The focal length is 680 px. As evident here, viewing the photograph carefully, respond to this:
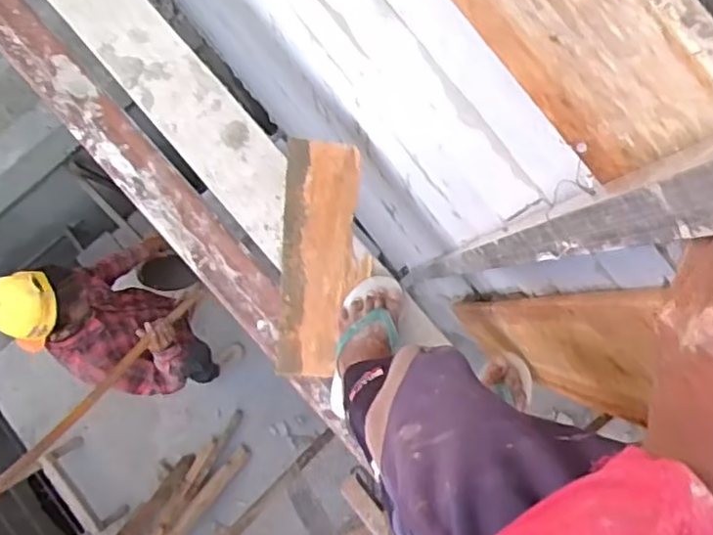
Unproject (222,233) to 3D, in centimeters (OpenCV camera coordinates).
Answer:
(-25.9, -6.6, 131.9)

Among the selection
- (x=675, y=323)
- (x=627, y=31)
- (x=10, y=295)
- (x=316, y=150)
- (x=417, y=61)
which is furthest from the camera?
(x=10, y=295)

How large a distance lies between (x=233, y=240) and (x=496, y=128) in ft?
2.52

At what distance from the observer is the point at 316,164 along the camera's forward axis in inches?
49.59

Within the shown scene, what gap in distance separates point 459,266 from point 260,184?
442 mm

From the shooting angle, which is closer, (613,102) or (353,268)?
(613,102)

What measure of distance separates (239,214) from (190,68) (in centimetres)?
30.3

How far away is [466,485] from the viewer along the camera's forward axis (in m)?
0.49

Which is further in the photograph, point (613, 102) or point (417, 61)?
point (417, 61)

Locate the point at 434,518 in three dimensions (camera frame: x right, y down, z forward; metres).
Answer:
(0.056, 0.179, 0.488)

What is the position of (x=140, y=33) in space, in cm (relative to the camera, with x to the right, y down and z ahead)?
(-42.5, -46.0, 134.4)

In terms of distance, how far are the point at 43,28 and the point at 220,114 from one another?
41.4 cm

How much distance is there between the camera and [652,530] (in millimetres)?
295

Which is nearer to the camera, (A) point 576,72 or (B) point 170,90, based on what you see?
(A) point 576,72

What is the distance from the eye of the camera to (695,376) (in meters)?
0.31

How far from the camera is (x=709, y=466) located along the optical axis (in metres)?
0.31

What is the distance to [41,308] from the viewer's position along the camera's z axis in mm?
1725

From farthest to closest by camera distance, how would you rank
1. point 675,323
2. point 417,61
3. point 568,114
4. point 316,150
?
1. point 316,150
2. point 417,61
3. point 568,114
4. point 675,323

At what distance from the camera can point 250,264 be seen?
1.31m

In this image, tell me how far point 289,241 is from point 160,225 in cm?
26.1

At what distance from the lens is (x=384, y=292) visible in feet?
4.13

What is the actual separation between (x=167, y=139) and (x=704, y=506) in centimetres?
120.0

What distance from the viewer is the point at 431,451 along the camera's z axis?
0.55m
